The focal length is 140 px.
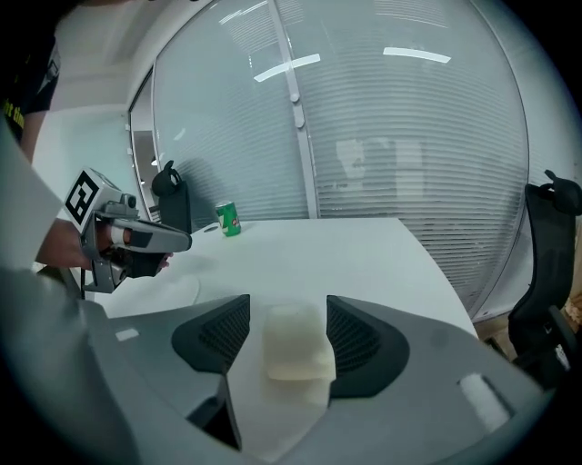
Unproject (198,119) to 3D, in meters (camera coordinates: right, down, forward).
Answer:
(-0.490, -0.593, 0.528)

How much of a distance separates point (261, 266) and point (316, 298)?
130 mm

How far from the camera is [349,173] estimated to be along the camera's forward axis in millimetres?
427

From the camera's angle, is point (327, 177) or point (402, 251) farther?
point (327, 177)

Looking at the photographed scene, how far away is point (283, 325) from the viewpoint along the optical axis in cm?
14.3

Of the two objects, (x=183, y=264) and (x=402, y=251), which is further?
(x=183, y=264)

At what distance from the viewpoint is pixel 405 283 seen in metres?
0.156

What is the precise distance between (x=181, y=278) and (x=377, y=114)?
71.2cm

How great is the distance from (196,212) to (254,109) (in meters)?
0.716

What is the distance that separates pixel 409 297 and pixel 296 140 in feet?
1.747

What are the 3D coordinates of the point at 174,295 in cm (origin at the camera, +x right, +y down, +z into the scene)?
(-22.0, 12.4, 19.8)

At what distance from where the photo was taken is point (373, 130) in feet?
1.124

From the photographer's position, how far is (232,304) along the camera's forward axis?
74 mm

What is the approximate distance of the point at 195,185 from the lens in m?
0.720

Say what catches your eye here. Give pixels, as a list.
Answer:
- white plate (167,293)

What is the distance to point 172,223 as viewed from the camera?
681 millimetres

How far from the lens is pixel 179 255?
362 millimetres

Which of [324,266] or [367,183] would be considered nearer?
[324,266]
